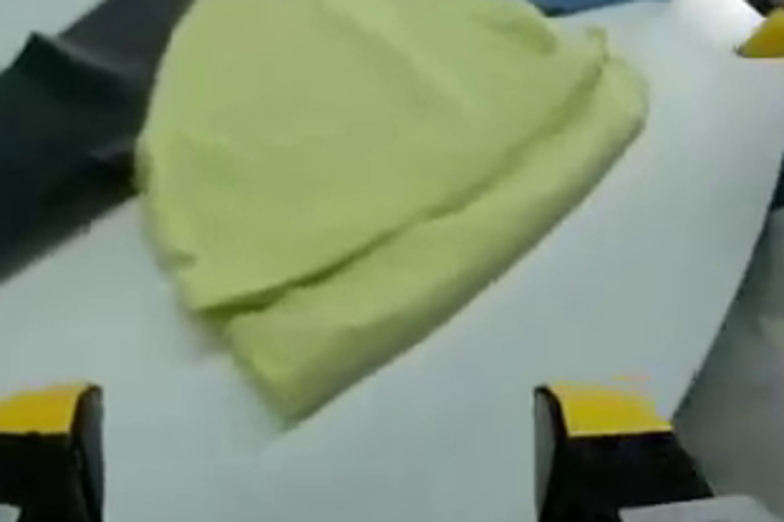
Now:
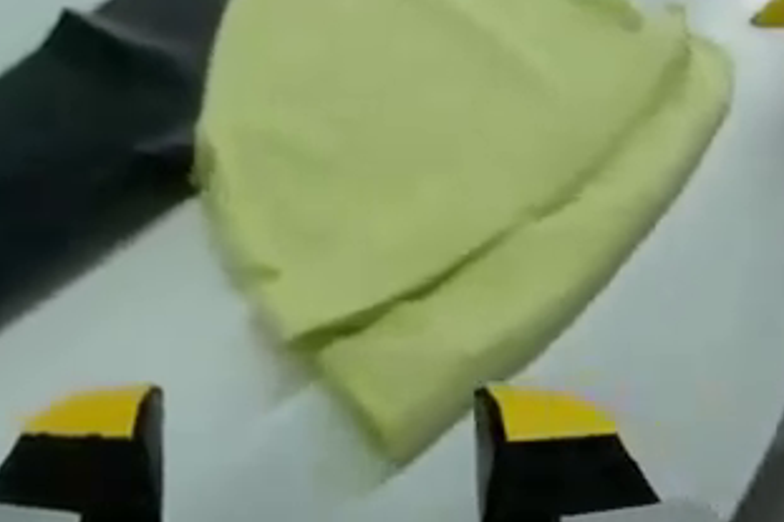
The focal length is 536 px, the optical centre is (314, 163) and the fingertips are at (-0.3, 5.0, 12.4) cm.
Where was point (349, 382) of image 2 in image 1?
[249, 350]
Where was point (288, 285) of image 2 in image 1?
[202, 270]
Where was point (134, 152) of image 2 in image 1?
[87, 158]
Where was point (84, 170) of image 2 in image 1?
[44, 172]
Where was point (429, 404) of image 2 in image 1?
[318, 370]
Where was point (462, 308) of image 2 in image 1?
[351, 292]
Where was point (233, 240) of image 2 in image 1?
[161, 233]
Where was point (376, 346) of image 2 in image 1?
[273, 322]
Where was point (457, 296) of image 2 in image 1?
[347, 283]
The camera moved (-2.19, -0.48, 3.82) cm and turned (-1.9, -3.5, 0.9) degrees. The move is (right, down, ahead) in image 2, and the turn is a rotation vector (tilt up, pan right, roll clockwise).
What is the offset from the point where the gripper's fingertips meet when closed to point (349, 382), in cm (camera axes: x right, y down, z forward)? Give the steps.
Match in image 1: (249, 350)
Lens distortion: small
Corrected for the turn = (249, 350) rotated by (1.9, 3.5, -0.9) degrees = (285, 330)
Disparity in x = 285 − 349 = -64 px
Pixels from centre = 285 − 314 = -29 px
Depth = (focal length × move right − pixels from centre × move ahead) ÷ disparity = (536 × (-2.19) − (-29) × 3.82) ÷ (-64) = (-1173.84 − (-110.78)) ÷ (-64) = -1063.06 ÷ (-64) = 16.6 cm
Right of the camera ≈ 1.2 cm
Down from the camera ≈ 7.2 cm
Offset = (right, down, depth) − fingertips = (1.2, 7.2, 16.6) − (-0.3, 5.0, 12.4) = (1.5, 2.2, 4.2) cm
Between the fingers? no
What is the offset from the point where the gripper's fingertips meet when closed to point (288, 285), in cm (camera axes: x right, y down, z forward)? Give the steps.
Match in image 1: (202, 270)
Lens distortion: small
Corrected for the turn = (202, 270) rotated by (1.9, 3.5, -0.9) degrees = (238, 252)
Disparity in x = 238 − 288 = -50 px
Pixels from centre = 238 − 314 = -76 px
Depth = (focal length × move right − pixels from centre × move ahead) ÷ disparity = (536 × (-2.19) − (-76) × 3.82) ÷ (-50) = (-1173.84 − (-290.32)) ÷ (-50) = -883.52 ÷ (-50) = 17.7 cm
Right of the camera = (x − centre x) × depth ÷ focal length = (288 − 314) × 17.7 ÷ 536 = -0.9 cm
Down from the camera = (y − centre y) × depth ÷ focal length = (285 − 163) × 17.7 ÷ 536 = 4.0 cm
Offset = (right, down, depth) − fingertips = (-0.9, 4.0, 17.7) − (-0.3, 5.0, 12.4) = (-0.6, -1.0, 5.3) cm
Between the fingers? no
